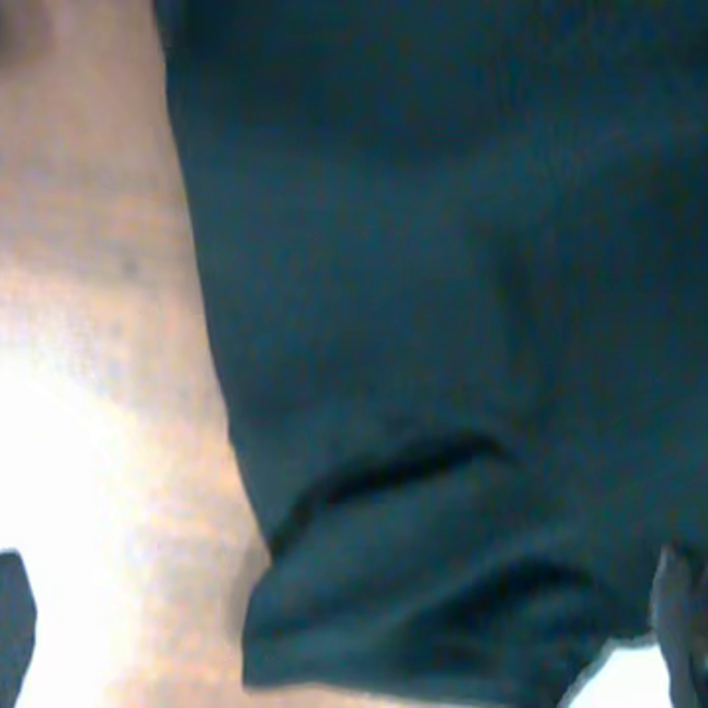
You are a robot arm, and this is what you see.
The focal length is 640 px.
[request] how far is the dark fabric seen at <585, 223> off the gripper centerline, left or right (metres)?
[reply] 0.084 metres right.
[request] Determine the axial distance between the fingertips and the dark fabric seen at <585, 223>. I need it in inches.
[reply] 5.9 inches.
